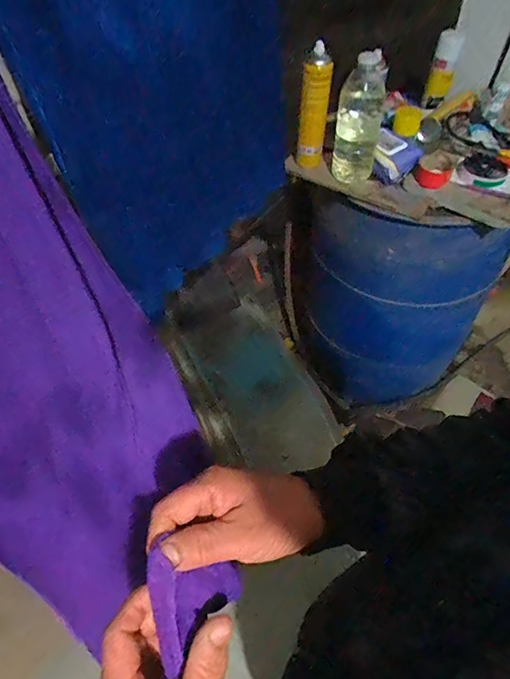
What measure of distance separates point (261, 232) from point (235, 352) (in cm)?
79.5

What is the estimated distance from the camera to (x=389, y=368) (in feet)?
5.11

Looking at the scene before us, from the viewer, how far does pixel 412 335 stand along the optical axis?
55.04 inches

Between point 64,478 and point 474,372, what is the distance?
1605 millimetres

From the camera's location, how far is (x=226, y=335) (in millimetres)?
1502

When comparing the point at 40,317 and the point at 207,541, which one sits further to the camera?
the point at 40,317

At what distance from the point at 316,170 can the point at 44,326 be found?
82.1 centimetres

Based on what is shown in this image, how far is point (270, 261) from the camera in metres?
2.21

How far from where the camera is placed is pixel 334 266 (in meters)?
1.34

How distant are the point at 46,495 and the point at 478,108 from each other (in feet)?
4.32

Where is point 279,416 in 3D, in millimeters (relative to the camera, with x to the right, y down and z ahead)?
(78, 247, 1388)

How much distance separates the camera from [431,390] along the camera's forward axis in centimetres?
161.9

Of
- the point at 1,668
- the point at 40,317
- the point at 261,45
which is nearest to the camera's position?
the point at 40,317

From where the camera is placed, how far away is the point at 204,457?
49.0 cm

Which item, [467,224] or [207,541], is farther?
[467,224]

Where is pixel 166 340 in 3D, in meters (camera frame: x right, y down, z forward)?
(-0.307, 0.004, 1.495)

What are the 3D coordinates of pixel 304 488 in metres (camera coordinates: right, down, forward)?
(0.039, 0.117, 0.338)

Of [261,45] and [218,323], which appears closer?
[261,45]

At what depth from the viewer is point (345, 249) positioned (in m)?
1.24

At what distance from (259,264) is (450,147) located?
4.024 feet

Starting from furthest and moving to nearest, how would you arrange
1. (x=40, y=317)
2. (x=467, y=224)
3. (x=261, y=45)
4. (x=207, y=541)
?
1. (x=467, y=224)
2. (x=261, y=45)
3. (x=40, y=317)
4. (x=207, y=541)

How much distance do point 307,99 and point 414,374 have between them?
1.00 m

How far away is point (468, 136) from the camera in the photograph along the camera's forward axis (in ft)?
3.51
